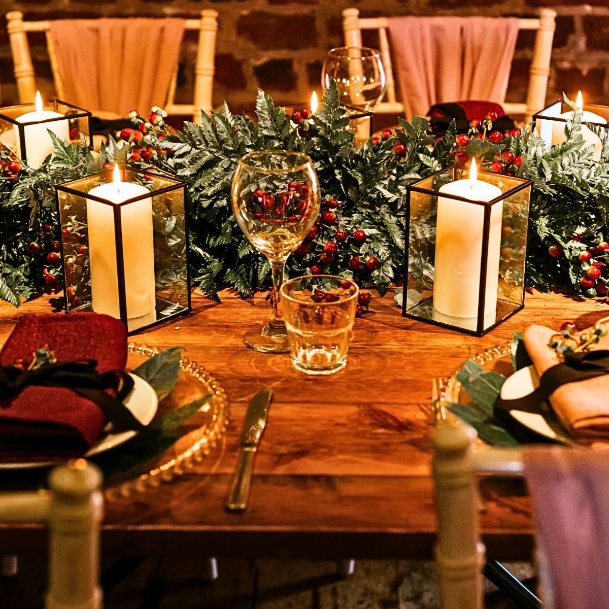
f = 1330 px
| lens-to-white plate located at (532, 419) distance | 109 centimeters |
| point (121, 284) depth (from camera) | 128 centimeters |
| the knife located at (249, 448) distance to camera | 111 centimeters |
